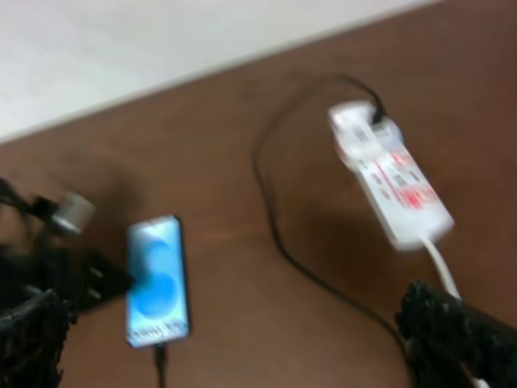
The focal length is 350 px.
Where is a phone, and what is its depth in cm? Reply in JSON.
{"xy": [157, 323], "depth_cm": 40.6}
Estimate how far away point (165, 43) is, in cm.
59.0
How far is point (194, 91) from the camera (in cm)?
63.2
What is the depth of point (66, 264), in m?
0.34
